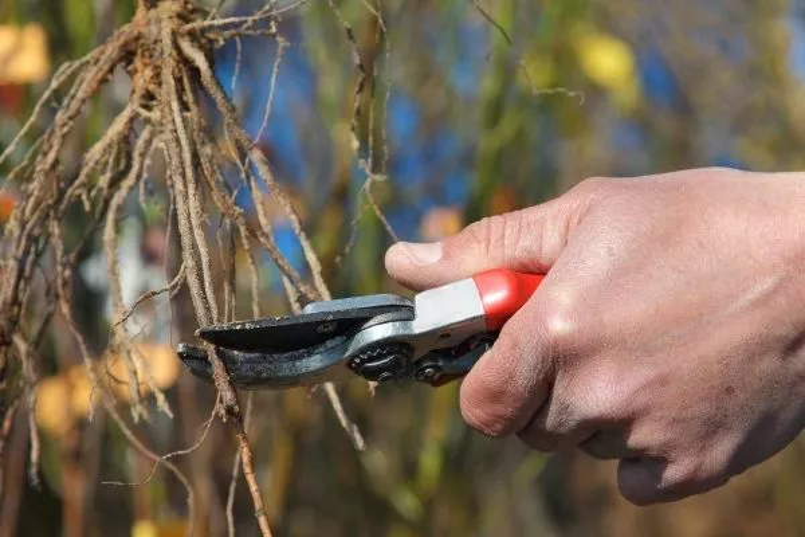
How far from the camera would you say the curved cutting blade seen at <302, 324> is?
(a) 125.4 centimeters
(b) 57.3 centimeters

b

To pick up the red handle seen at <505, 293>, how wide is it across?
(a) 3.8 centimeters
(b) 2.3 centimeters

b

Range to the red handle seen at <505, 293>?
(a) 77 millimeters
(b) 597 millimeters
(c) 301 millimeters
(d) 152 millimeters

b

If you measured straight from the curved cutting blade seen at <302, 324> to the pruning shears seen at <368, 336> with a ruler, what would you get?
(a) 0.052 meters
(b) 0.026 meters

b

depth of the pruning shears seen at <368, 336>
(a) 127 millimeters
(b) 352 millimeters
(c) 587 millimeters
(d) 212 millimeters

c

